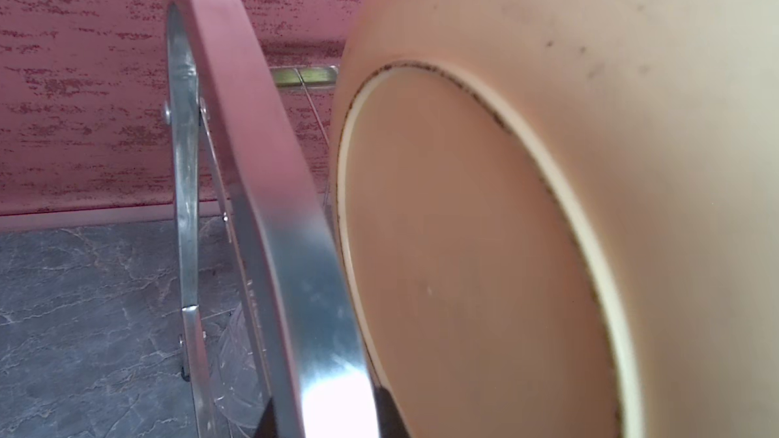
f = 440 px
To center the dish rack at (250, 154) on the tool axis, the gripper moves 1.3cm to the left and 5.4cm up.
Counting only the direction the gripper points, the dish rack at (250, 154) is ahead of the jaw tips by 0.8cm.
